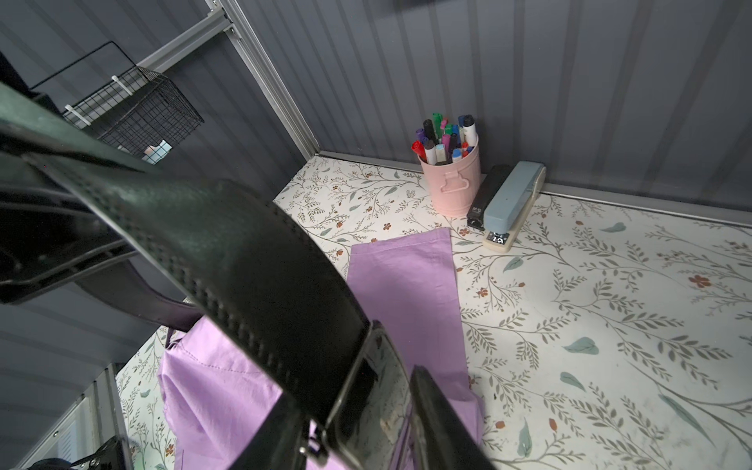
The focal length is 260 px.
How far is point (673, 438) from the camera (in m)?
0.24
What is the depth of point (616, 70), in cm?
30.4
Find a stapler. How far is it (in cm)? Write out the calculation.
Location: (505, 214)
Edges: (488, 247), (532, 162)
Span in pixels = sqrt((532 - 488)**2 + (247 - 162)**2) = 96 px
Physical span ~ 14.3 cm
Depth = focal length * physical span / span in pixels = 260 * 14.3 / 96 = 38.7 cm
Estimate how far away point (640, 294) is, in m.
0.30
